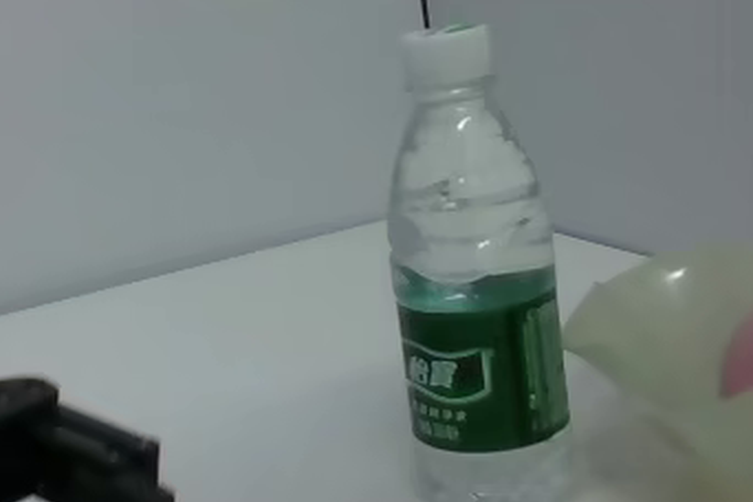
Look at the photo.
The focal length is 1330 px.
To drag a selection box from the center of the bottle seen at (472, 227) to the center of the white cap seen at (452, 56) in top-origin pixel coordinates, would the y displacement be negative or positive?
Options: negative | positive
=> negative
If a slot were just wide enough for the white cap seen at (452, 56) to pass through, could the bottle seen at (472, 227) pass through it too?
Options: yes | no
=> no
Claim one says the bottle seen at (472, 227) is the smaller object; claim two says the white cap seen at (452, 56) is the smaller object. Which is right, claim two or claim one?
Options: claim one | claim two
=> claim two
